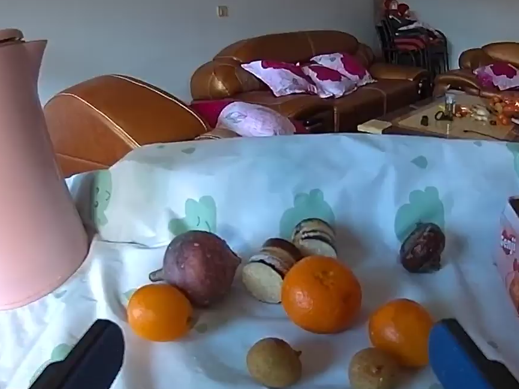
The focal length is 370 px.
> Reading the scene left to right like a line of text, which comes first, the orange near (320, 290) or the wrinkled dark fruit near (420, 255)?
the orange
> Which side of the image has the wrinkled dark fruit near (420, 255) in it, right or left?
right
